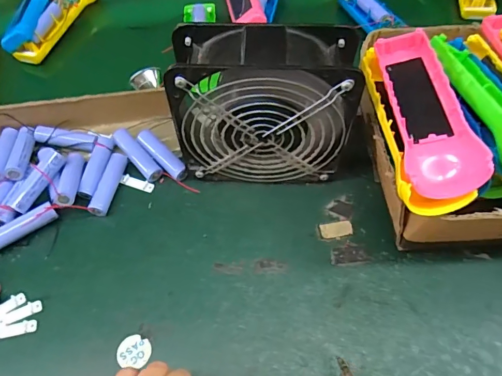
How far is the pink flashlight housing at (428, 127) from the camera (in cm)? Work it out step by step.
Opposite edges: (414, 30), (456, 198)
Real size ≈ 13.0 cm
Size in pixels = √((456 − 414)² + (198 − 30)²) = 173 px
Focal length ≈ 410 px
Depth = focal length × real size / size in pixels = 410 × 13.0 / 173 = 30.8 cm
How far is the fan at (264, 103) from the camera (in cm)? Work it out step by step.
Opposite edges: (164, 85), (364, 85)
Real size ≈ 17.8 cm
Size in pixels = 364 − 164 = 200 px
Depth = focal length × real size / size in pixels = 410 × 17.8 / 200 = 36.5 cm
